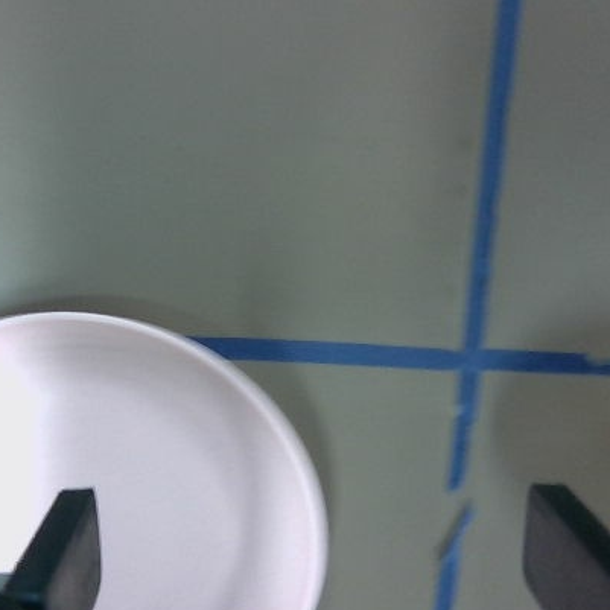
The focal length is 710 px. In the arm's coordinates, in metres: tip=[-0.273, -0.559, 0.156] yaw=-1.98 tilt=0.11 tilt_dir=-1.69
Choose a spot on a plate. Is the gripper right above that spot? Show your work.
Plate: pixel (22, 408)
Going straight down, the gripper lands at: (257, 365)
Error right in the image ≈ -0.100 m
Error up in the image ≈ -0.015 m
Image right, in the arm's axes = (cos(yaw), sin(yaw)) = (cos(-1.98), sin(-1.98)) = (-0.398, -0.917)
Image up, in the arm's axes = (-sin(yaw), cos(yaw)) = (0.917, -0.398)
Move = error right × image right + error up × image up = -0.100 × (-0.398, -0.917) + (-0.015) × (0.917, -0.398) = (0.026, 0.098) m
New position = tip + move = (-0.273, -0.559) + (0.026, 0.098) = (-0.247, -0.461) m
Distance to move = √(0.026² + 0.098²) = 0.101 m
Lined up (within 0.02 m)? 0.101 ≥ 0.02, so no
